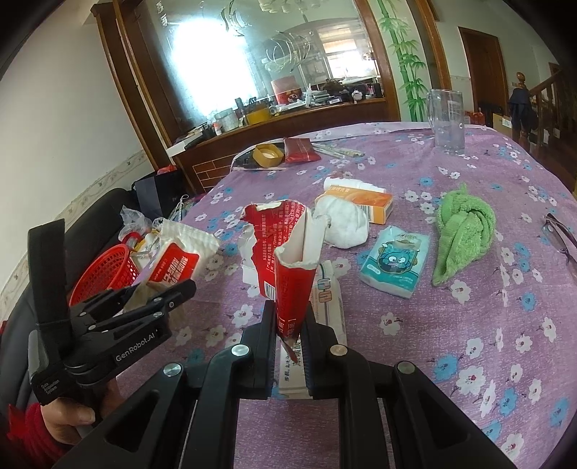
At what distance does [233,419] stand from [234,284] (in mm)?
216

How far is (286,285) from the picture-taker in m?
0.081

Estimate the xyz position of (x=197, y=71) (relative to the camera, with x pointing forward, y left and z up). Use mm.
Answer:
(934, 527, 1067)

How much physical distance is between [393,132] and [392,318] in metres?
0.603

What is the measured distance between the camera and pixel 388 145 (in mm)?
468

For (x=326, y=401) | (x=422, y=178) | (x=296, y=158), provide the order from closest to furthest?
(x=326, y=401) < (x=422, y=178) < (x=296, y=158)

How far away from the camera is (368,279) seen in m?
0.194

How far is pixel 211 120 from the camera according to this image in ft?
3.315

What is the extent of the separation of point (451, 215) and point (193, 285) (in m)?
0.267

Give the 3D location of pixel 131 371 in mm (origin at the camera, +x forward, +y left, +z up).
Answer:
(191, 188, -150)

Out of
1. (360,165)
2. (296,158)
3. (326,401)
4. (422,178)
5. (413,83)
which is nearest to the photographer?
(326,401)

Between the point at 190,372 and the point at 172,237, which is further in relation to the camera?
the point at 172,237

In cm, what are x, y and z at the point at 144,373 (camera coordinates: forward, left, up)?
(18.8, 16.3, -14.4)

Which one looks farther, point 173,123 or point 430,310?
point 173,123

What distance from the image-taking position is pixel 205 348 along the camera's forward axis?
0.201 metres

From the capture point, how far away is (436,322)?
148 millimetres

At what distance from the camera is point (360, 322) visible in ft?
0.579

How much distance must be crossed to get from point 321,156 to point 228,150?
674 mm

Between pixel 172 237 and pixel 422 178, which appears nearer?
pixel 172 237

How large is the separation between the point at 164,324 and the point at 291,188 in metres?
0.341

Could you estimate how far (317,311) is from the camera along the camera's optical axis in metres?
0.184

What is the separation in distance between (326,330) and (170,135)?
57.61 inches

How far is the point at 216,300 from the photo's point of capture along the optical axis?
0.249 m
